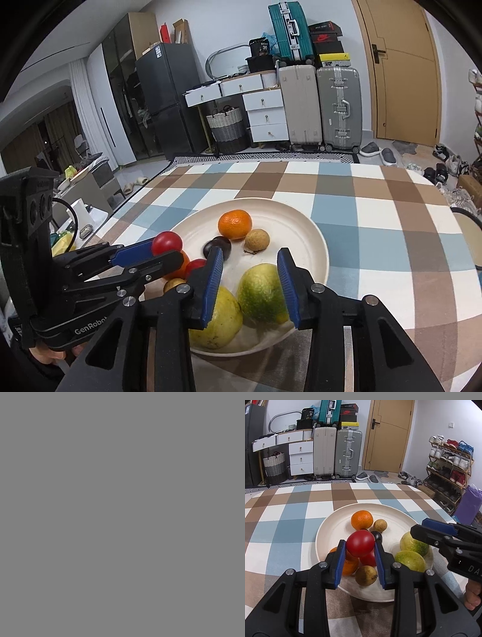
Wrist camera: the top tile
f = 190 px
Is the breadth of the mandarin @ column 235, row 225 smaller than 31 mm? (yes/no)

no

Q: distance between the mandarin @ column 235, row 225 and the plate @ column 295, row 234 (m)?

roughly 0.078 m

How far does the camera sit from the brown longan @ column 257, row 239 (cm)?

21.8 cm or so.

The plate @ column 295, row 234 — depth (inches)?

Looks like 9.1 in.

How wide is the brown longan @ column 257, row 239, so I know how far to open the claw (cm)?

Close to 3.0 cm.

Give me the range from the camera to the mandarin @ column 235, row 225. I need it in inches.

9.2 in.

